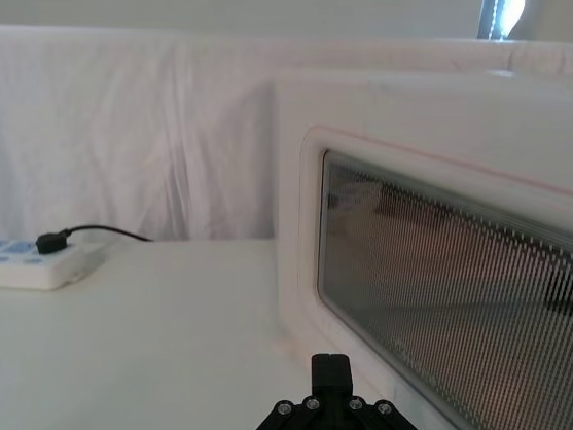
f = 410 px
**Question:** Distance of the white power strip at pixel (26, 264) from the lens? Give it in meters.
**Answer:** 0.488 meters

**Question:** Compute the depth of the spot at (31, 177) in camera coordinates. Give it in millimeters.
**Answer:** 659 millimeters

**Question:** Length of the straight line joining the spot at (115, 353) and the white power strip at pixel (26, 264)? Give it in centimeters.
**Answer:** 19.1 centimeters

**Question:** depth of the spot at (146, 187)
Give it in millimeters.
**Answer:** 678 millimeters

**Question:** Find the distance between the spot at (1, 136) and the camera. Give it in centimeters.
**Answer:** 63.6 centimeters

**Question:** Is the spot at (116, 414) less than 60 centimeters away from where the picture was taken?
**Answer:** yep

